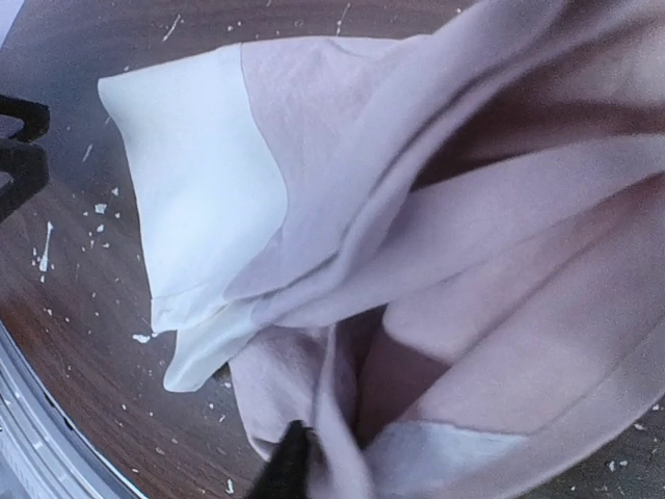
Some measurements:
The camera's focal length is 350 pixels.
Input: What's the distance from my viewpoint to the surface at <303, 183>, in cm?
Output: Approximately 10.4 centimeters
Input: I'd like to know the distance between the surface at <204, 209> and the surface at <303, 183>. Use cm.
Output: Approximately 4.1 centimeters
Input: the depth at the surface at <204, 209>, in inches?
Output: Approximately 4.7 inches
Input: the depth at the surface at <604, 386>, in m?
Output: Approximately 0.070 meters
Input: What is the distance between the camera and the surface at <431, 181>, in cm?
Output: Approximately 9.1 centimeters
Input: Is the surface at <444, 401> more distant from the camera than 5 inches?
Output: No
